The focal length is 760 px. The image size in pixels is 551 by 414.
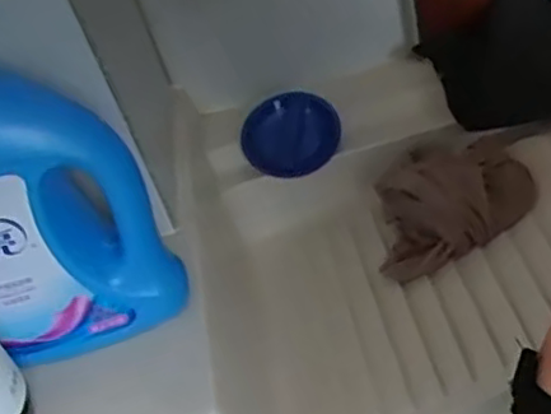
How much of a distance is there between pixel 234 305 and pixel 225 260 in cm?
4.3

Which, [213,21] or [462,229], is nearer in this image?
[462,229]

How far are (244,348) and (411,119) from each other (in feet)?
0.835

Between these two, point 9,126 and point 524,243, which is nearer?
point 9,126

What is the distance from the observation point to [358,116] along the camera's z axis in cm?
67.4

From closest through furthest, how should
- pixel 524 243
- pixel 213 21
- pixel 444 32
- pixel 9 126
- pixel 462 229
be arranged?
pixel 9 126, pixel 462 229, pixel 524 243, pixel 444 32, pixel 213 21

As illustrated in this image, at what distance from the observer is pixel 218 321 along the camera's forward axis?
678 millimetres

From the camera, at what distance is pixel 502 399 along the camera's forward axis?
18.83 inches

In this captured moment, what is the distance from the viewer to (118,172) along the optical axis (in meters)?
0.418

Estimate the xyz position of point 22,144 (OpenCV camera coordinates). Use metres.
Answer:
(-0.125, -0.031, 0.388)

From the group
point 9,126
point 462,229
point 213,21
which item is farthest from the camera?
point 213,21

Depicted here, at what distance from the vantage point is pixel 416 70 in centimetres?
69.4

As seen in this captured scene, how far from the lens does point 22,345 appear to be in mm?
453

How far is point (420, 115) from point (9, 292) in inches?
15.35

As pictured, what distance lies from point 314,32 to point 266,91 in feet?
0.339

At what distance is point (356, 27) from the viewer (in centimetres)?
106.2

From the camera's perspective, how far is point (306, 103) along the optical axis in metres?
0.662

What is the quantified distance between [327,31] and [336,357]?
478 millimetres

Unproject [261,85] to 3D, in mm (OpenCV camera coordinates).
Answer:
(-18, -159, 1005)

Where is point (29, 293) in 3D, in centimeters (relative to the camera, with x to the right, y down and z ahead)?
(-13.4, 4.8, 42.8)

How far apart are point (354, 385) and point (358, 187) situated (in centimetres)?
18.1

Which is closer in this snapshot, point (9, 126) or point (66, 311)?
point (9, 126)

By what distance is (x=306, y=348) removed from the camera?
687 millimetres
